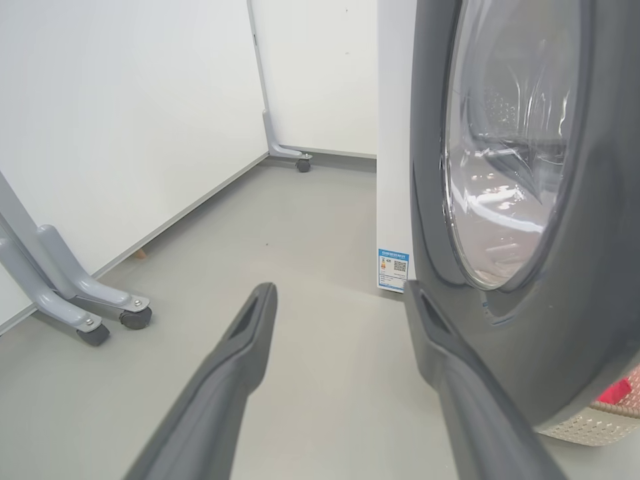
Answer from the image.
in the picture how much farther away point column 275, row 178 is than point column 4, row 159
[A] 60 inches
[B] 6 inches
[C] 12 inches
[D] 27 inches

[D]

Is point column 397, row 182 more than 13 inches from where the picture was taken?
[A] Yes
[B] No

[A]

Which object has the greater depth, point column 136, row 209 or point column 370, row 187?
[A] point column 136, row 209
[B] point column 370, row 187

[B]

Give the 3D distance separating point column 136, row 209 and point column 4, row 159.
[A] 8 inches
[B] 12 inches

[B]

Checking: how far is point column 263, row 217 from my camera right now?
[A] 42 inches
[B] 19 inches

[A]

